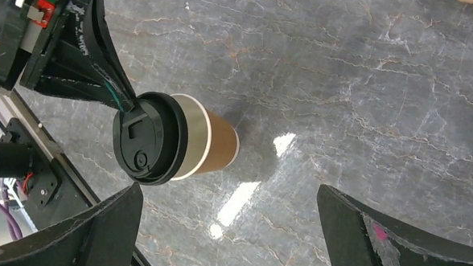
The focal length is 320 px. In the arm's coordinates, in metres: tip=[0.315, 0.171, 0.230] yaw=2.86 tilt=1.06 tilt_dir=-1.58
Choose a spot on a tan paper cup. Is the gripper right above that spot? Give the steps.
Tan paper cup: pixel (214, 143)
Where the gripper would land: (317, 193)
Error right in the image ≈ -0.084 m
Error up in the image ≈ 0.051 m
Image right, in the arm's axes = (cos(yaw), sin(yaw)) = (cos(2.86), sin(2.86)) = (-0.961, 0.278)
Image up, in the arm's axes = (-sin(yaw), cos(yaw)) = (-0.278, -0.961)
Move = error right × image right + error up × image up = -0.084 × (-0.961, 0.278) + 0.051 × (-0.278, -0.961) = (0.067, -0.072) m
Goal = tip + move = (0.315, 0.171) + (0.067, -0.072) = (0.382, 0.099) m
Distance to move = √(0.067² + (-0.072)²) = 0.098 m
Lined up (within 0.02 m)? 0.098 ≥ 0.02, so no
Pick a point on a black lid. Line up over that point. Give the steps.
Black lid: pixel (150, 133)
Where the gripper would land: (317, 193)
Error right in the image ≈ -0.117 m
Error up in the image ≈ 0.054 m
Image right, in the arm's axes = (cos(yaw), sin(yaw)) = (cos(2.86), sin(2.86)) = (-0.961, 0.278)
Image up, in the arm's axes = (-sin(yaw), cos(yaw)) = (-0.278, -0.961)
Move = error right × image right + error up × image up = -0.117 × (-0.961, 0.278) + 0.054 × (-0.278, -0.961) = (0.097, -0.084) m
Goal = tip + move = (0.315, 0.171) + (0.097, -0.084) = (0.412, 0.087) m
Distance to move = √(0.097² + (-0.084)²) = 0.128 m
Lined up before the move (within 0.02 m)? 0.128 ≥ 0.02, so no
